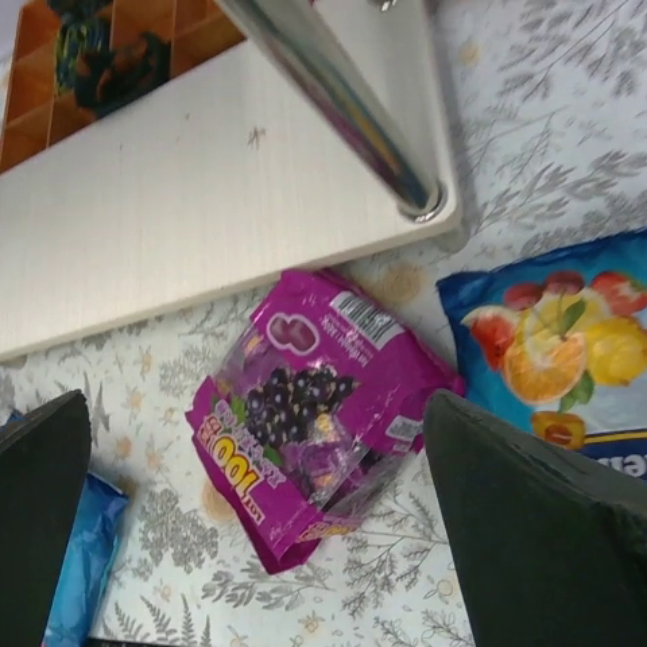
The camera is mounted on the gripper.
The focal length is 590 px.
lateral gap from the fingertips to the magenta bag at (306, 414)	Right: 2.9 centimetres
the silver post at (283, 26) along-axis offset from the jaw tips	13.0 centimetres
hand lateral shift for the silver post at (283, 26)	Right: 0.9 centimetres
